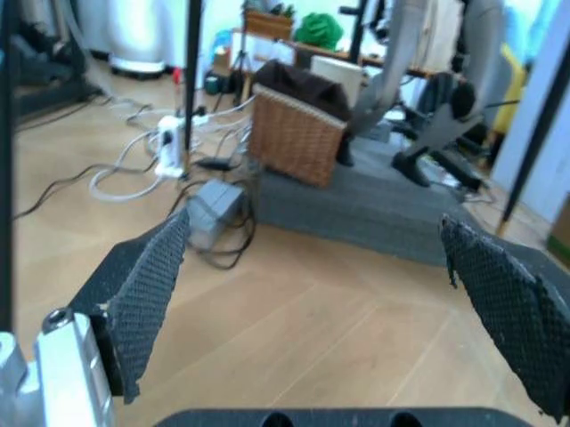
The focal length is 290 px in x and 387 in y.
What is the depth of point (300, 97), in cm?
87.9
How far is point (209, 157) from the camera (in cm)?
130.7
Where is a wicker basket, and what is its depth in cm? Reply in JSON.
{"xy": [296, 138], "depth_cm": 92.4}
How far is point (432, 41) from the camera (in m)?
2.128
